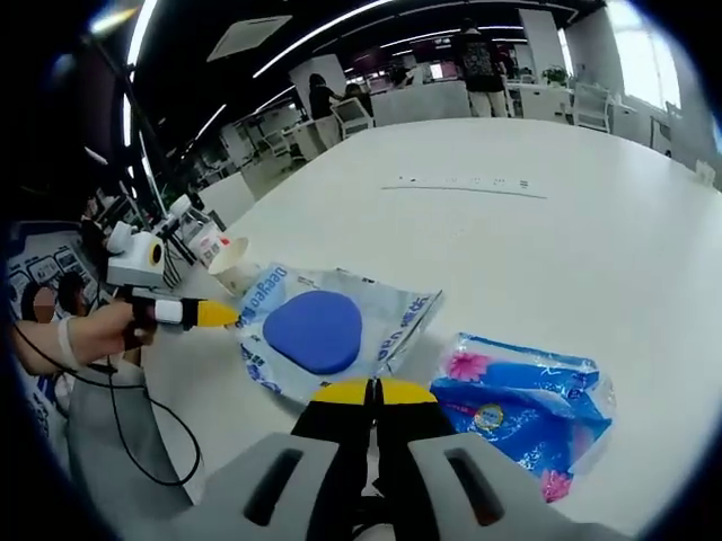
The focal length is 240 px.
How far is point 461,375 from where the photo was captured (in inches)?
5.99

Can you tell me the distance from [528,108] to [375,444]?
302.3 cm

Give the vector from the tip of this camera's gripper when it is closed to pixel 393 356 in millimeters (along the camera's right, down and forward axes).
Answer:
(2, -5, 12)

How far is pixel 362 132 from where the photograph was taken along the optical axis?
0.927 meters

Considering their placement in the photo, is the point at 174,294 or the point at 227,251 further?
the point at 174,294

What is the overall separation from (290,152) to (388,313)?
183.88 inches

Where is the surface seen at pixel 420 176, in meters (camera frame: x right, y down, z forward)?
(0.089, -0.183, 0.409)

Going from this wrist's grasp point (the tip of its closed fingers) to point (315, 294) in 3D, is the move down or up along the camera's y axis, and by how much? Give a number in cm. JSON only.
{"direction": "up", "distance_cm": 3.7}

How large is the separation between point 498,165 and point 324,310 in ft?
1.305

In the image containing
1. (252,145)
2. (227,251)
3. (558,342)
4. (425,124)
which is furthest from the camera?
(252,145)

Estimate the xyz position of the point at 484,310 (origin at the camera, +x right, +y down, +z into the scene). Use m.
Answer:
(0.098, 0.031, 0.190)

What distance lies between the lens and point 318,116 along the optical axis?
2.796 meters

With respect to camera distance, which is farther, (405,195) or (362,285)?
(405,195)

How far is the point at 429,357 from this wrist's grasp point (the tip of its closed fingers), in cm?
6.3

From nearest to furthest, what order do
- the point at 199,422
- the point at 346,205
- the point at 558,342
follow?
the point at 558,342 → the point at 199,422 → the point at 346,205

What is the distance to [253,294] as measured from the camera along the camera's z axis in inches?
9.01

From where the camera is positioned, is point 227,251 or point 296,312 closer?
point 296,312

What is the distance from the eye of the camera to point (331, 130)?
2945 millimetres

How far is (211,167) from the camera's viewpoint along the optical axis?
12.426ft

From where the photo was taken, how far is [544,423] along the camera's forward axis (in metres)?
0.095

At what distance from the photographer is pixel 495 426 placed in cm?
11.0

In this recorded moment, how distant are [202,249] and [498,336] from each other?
1.168 feet

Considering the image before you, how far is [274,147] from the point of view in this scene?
4046mm

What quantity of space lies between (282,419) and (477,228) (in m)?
0.293

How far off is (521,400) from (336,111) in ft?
10.388

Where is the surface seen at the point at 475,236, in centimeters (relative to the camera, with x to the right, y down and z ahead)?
(12.1, -4.5, 25.8)

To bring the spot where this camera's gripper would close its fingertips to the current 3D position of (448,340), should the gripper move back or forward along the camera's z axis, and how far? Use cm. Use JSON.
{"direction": "forward", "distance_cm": 5.6}
